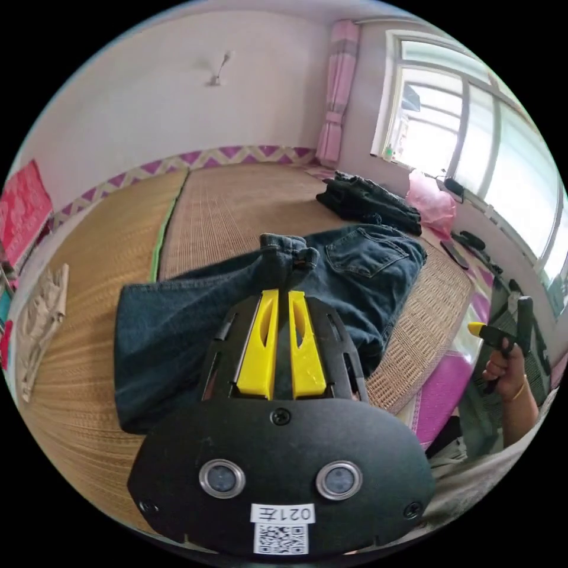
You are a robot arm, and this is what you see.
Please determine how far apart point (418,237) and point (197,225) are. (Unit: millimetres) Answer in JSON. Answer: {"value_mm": 1133}
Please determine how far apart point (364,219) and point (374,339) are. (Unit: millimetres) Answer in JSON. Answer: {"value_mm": 643}
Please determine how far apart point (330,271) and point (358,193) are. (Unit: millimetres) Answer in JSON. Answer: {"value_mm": 523}
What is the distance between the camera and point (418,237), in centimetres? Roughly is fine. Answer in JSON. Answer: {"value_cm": 75}
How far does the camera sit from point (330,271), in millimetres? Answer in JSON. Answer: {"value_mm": 434}
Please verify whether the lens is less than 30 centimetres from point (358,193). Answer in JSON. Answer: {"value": false}
